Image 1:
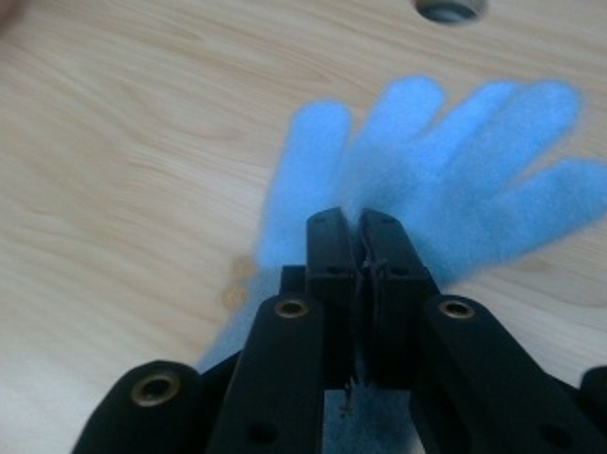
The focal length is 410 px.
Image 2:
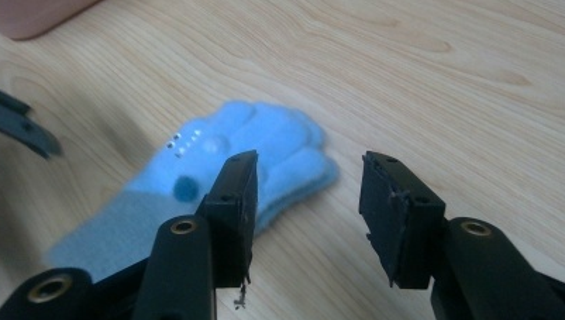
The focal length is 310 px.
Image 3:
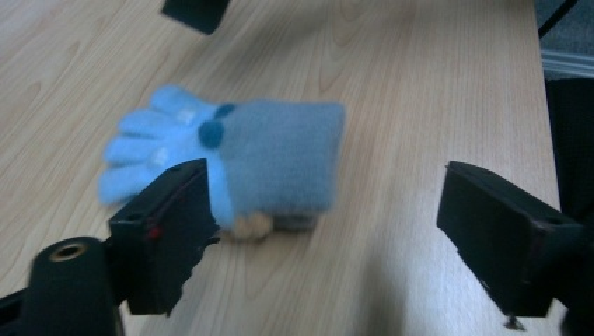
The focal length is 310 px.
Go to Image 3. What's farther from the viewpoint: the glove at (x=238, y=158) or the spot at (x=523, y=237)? the glove at (x=238, y=158)
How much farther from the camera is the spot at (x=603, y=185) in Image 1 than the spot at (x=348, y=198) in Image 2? 4.1 centimetres
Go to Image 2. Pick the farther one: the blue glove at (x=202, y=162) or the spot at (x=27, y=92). the spot at (x=27, y=92)
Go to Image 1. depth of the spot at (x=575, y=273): 18.9 centimetres
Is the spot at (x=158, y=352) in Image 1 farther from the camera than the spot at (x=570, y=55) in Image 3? no
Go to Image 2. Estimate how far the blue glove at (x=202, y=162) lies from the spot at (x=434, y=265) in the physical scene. 12.2 centimetres
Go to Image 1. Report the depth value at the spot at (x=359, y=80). 25.7 centimetres
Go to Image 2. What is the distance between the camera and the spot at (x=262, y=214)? 15.3 centimetres
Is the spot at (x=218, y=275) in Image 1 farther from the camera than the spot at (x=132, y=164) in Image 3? yes
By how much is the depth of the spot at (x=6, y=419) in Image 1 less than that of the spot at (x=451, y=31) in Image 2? 3.3 centimetres
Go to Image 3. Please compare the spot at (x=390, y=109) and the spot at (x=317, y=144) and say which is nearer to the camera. the spot at (x=317, y=144)
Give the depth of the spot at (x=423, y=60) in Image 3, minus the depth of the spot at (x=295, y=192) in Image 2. 4.4 centimetres
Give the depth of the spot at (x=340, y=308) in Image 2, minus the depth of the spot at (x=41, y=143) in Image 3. -6.0 centimetres
